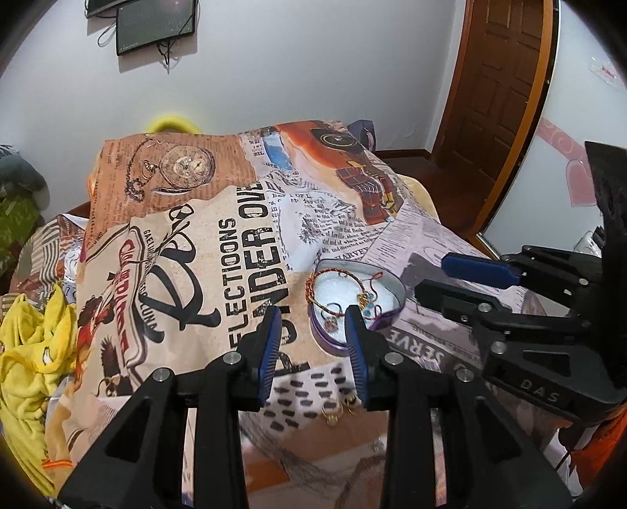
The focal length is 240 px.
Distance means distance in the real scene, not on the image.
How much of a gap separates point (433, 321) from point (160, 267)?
0.315 m

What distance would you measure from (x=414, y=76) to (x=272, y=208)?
71.84 inches

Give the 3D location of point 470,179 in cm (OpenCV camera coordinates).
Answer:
(128.2, -59.6, 160.8)

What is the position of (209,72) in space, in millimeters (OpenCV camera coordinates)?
(-530, -917, 885)

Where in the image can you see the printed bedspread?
[196, 255]

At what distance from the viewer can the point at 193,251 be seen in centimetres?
26.9

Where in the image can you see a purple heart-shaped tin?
(395, 283)

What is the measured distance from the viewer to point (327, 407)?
0.176 meters

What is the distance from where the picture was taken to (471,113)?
4.478ft

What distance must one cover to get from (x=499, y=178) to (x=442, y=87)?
122.6 centimetres

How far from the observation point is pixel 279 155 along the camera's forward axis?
1.987 feet

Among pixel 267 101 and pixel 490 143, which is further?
pixel 490 143

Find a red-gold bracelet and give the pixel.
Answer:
[310, 292]

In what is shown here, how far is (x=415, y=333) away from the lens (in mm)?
226

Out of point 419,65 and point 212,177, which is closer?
point 212,177

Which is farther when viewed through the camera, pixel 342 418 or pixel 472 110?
pixel 472 110

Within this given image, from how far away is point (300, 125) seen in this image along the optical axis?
0.676 m

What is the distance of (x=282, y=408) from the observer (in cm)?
17.0

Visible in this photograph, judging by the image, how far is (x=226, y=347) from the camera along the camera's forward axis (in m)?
0.207

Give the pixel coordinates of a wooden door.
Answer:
(506, 78)

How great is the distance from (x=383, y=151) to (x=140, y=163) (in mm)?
1824
